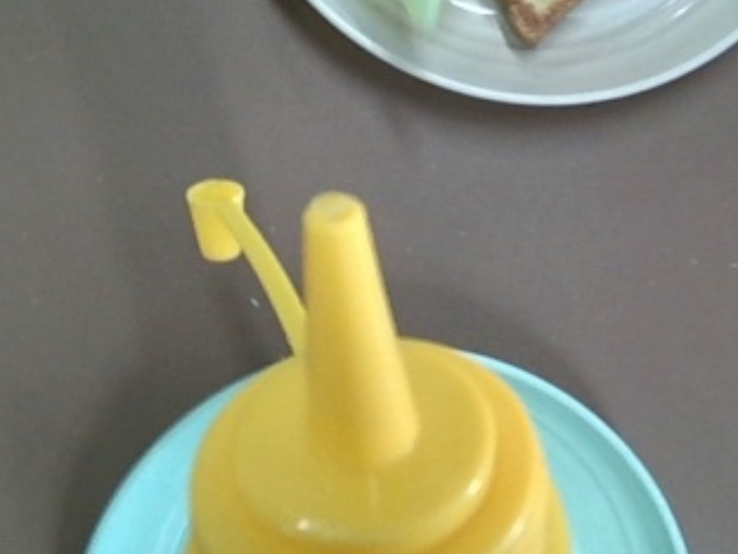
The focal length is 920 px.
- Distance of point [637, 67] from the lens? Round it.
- 11 in
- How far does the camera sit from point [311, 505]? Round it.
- 4 in
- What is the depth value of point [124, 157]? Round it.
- 12 in
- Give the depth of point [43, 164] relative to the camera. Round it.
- 12 in
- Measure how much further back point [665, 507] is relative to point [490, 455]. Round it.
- 7 in
